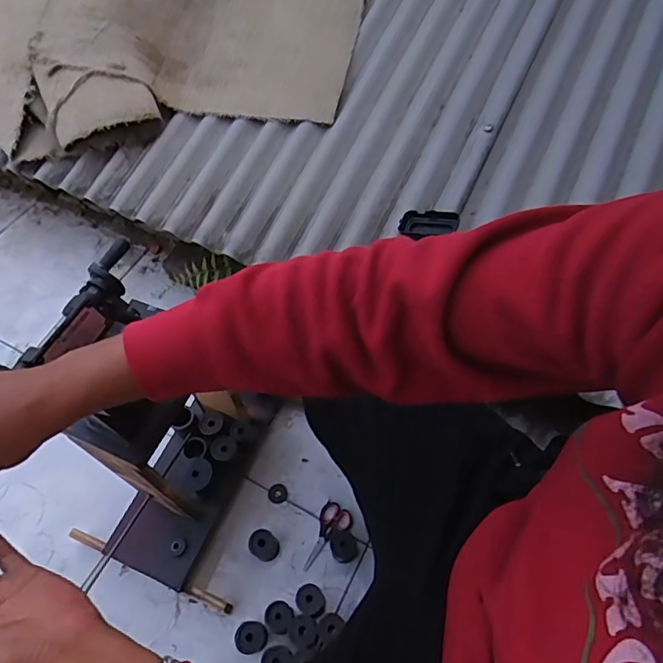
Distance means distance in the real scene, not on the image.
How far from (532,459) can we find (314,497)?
466 millimetres

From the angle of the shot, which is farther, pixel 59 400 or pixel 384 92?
pixel 384 92

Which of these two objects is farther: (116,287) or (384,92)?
(384,92)

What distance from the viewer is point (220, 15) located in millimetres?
1236

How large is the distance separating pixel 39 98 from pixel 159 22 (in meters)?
0.33

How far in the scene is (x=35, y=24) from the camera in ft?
3.76

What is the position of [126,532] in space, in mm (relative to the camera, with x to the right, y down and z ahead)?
(-339, 331, 835)

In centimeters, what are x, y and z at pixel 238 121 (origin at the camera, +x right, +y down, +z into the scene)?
(-20.9, -47.3, 114.1)

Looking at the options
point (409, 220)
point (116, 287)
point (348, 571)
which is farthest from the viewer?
point (409, 220)

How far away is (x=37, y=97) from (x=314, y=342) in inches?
45.67

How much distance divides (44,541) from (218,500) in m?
0.33

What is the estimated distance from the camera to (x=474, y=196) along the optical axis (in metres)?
1.01

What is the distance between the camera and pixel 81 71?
3.689ft

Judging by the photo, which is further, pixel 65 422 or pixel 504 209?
pixel 504 209

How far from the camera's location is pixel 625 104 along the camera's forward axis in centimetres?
105.7

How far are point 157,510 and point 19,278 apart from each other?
78.3 cm

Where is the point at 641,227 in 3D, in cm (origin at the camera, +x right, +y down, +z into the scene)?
(16.9, -5.7, 27.5)

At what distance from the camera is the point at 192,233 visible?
105.2 cm

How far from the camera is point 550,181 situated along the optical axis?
1076 mm

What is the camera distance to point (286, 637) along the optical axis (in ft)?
2.59

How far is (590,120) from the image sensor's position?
1.05 meters

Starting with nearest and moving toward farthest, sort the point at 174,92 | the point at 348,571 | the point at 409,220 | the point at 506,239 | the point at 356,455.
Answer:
the point at 506,239
the point at 356,455
the point at 348,571
the point at 409,220
the point at 174,92

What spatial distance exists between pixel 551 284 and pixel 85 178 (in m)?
1.12
